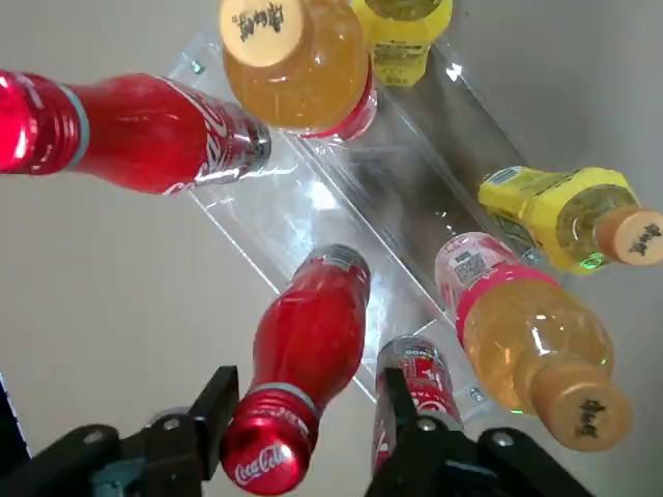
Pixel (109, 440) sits 10.1 centimeters from the camera.
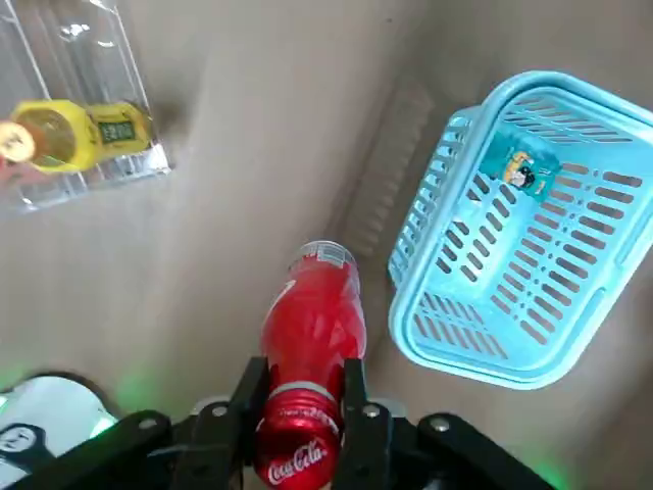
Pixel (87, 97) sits 48.1 centimeters from the camera.
